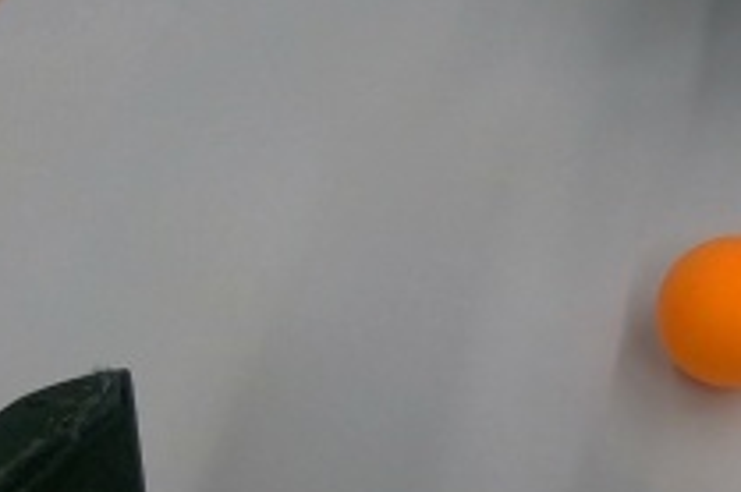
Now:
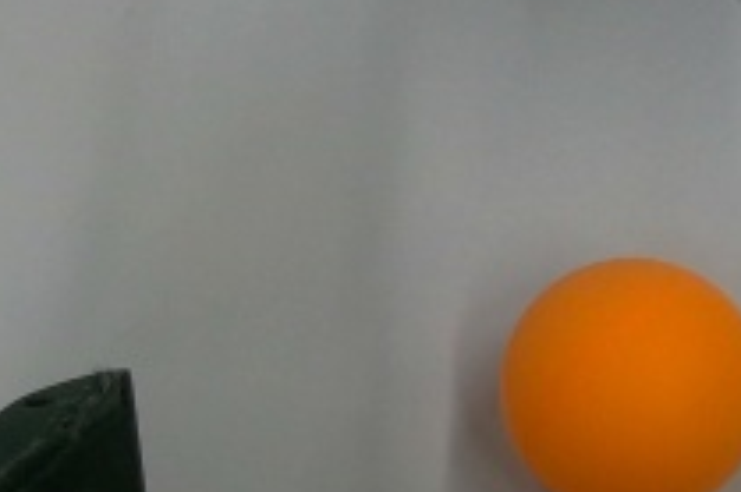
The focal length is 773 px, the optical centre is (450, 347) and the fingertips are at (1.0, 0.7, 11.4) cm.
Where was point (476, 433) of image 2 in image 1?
[634, 345]
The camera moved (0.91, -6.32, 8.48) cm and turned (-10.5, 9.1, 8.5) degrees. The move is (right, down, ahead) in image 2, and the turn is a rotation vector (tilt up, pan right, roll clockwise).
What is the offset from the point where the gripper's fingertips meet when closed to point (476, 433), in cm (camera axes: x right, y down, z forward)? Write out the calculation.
Match in image 1: (634, 345)
Lens distortion: small
Corrected for the turn = (634, 345) rotated by (10.5, -9.1, -8.5) degrees = (498, 185)
Disparity in y = 185 − 433 = -248 px
Pixels from centre = 185 − 347 = -162 px
Depth = (focal length × move down − pixels from centre × move ahead) / disparity = (773 × (-6.32) − (-162) × 8.48) / (-248) = (-4885.36 − (-1373.76)) / (-248) = -3511.6 / (-248) = 14.2 cm
Right of the camera = (x − centre x) × depth / focal length = (476 − 450) × 14.2 / 773 = 0.5 cm
Down from the camera = (y − centre y) × depth / focal length = (433 − 347) × 14.2 / 773 = 1.6 cm
From the fingertips = (right, down, depth) − fingertips = (0.5, 1.6, 14.2) − (1.0, 0.7, 11.4) = (-0.5, 0.9, 2.8) cm
Between the fingers? no
